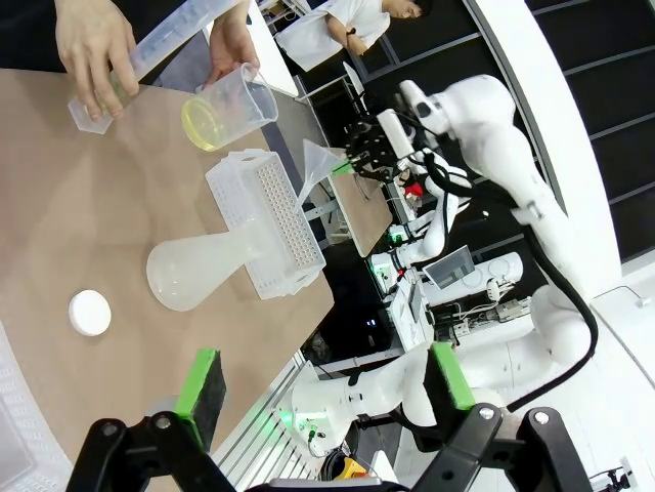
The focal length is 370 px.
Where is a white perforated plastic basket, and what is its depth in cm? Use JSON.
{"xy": [251, 187], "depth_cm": 68.9}
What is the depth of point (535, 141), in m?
3.755
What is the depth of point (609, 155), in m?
3.454
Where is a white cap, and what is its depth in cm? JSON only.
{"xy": [89, 313], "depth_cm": 35.4}
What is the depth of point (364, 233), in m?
1.993
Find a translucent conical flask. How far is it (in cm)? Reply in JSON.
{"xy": [185, 269], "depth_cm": 47.6}
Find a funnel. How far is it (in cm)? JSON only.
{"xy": [321, 161], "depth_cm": 66.8}
